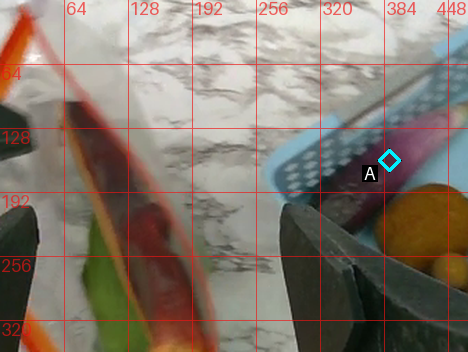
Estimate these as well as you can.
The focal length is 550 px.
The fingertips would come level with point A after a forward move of 15.5 centimetres.
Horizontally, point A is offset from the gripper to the right.
